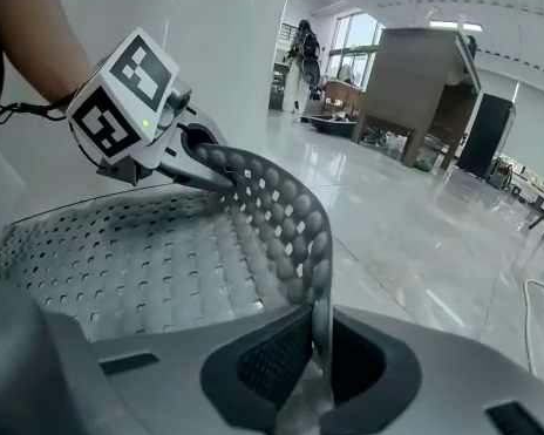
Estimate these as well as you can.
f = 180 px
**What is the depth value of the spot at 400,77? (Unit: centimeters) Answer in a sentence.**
The camera is 61.0 centimetres from the spot at 400,77.

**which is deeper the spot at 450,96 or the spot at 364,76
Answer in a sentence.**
The spot at 364,76 sits farther back.

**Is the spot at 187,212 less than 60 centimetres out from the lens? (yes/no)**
Yes

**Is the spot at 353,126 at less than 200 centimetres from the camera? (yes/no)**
Yes

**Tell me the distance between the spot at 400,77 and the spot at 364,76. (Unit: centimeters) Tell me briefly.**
648.6 centimetres or so.

